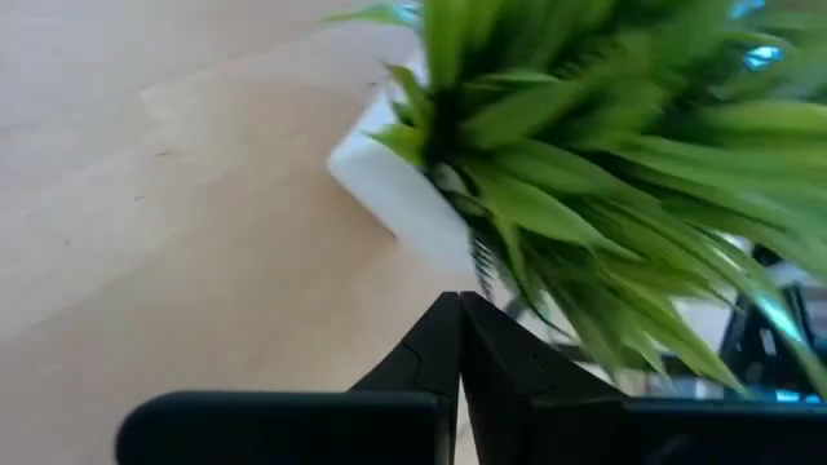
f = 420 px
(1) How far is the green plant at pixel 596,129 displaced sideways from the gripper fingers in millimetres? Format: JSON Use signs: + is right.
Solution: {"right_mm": 30}
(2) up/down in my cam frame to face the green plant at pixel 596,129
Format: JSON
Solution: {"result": "up"}
